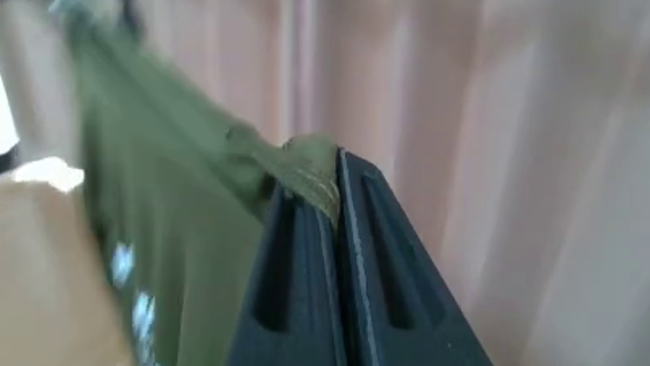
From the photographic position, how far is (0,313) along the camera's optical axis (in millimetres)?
1279

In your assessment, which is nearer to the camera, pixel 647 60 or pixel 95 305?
pixel 647 60

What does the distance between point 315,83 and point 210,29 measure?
22.2cm

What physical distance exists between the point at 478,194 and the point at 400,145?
0.476 feet

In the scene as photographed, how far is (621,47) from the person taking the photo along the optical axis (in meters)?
0.65

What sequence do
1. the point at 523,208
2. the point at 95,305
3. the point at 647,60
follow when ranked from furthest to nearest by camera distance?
the point at 95,305 → the point at 523,208 → the point at 647,60

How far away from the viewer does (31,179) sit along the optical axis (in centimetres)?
167.7

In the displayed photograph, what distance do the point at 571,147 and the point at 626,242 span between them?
16.8 cm

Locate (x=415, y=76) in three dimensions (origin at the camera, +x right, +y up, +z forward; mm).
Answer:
(132, 158, 793)

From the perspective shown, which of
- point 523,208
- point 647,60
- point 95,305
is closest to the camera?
point 647,60

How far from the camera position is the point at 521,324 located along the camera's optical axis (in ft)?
3.04

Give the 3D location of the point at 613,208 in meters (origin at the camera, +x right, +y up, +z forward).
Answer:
(0.400, -0.036, 0.756)

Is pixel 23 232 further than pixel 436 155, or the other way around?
pixel 23 232

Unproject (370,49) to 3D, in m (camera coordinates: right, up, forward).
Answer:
(0.067, 0.206, 0.818)

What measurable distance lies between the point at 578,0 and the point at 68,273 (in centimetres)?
134.1

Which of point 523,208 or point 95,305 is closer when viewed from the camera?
point 523,208

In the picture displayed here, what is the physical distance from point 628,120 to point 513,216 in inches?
8.73

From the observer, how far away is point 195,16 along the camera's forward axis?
3.022ft

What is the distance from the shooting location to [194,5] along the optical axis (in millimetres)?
909

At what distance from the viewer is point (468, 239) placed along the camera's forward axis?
90.9 centimetres

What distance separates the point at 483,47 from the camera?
73.5cm

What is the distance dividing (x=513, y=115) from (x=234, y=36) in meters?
0.48

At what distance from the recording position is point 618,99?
0.68 m
